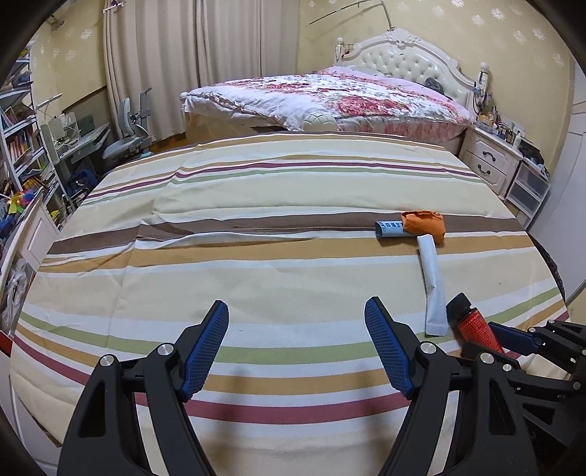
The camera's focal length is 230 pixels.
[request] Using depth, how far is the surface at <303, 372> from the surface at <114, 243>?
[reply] Roughly 9.9in in a straight line.
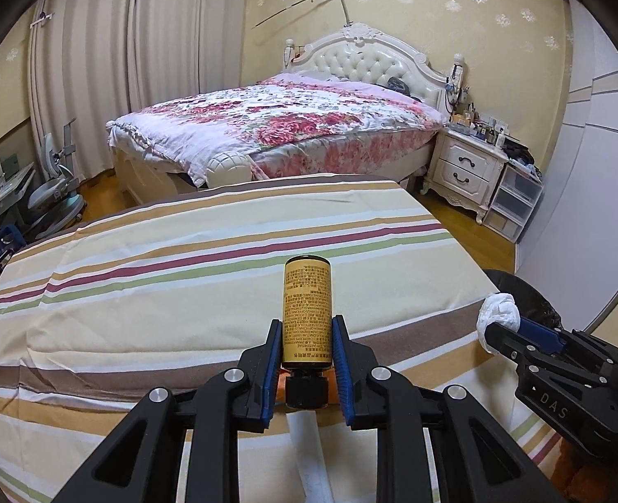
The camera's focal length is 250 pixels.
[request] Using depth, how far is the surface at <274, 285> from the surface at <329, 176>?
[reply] Roughly 9.6in in a straight line.
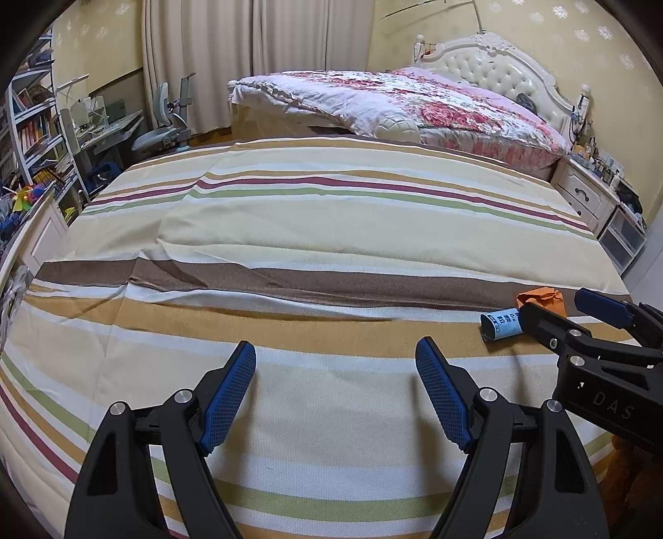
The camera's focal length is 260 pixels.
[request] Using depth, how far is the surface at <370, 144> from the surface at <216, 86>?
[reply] Roughly 99.2in in a straight line.
